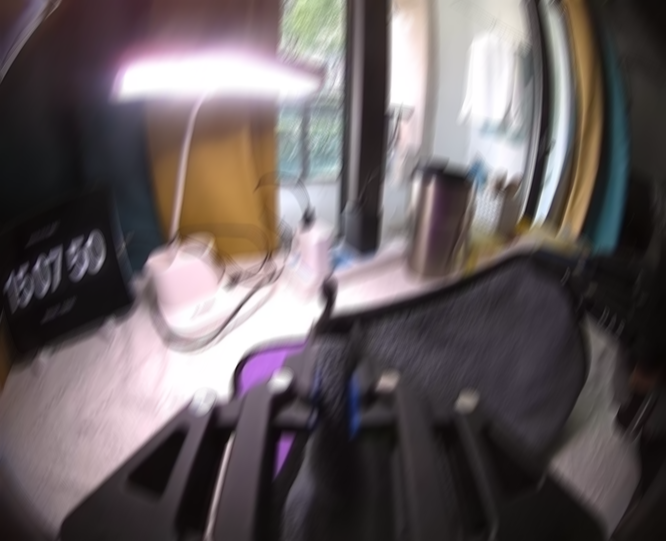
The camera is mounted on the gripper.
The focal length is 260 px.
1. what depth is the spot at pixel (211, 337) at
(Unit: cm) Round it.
Depth: 24 centimeters.
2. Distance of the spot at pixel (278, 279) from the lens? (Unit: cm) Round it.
Close to 36 centimeters.
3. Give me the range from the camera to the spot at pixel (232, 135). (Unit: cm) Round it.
24 centimeters, roughly.
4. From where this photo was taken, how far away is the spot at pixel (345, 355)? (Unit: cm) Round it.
It's about 9 centimeters away.
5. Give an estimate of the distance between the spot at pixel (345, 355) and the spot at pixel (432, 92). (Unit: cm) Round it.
Estimated: 240 centimeters.
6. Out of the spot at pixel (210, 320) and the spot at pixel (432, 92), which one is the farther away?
Farther: the spot at pixel (432, 92)
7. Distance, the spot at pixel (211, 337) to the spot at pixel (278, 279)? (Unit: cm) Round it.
Just about 14 centimeters.
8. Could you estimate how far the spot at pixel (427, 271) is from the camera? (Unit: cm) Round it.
About 35 centimeters.
